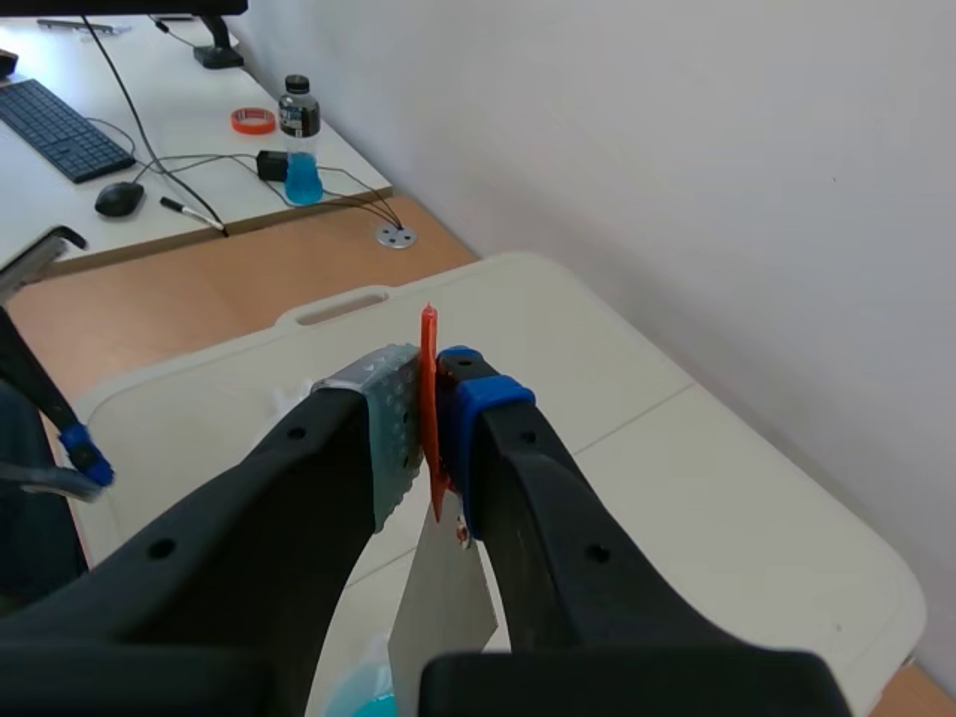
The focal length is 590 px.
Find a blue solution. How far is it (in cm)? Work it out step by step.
Location: (303, 185)
Edge pixels: (304, 153), (304, 203)
Size in pixels = 203 − 153 = 50 px
Real size ≈ 9.2 cm
Depth = focal length × real size / size in pixels = 590 × 9.2 / 50 = 108.6 cm
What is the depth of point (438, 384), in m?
0.121
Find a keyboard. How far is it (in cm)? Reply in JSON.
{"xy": [35, 112], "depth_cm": 115.8}
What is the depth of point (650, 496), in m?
0.515
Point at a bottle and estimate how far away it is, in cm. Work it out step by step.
Location: (296, 105)
Edge pixels: (297, 75), (304, 203)
Size in pixels = √((304 − 297)² + (203 − 75)²) = 128 px
Real size ≈ 22.6 cm
Depth = focal length × real size / size in pixels = 590 × 22.6 / 128 = 104.2 cm
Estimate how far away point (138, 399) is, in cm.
49.8
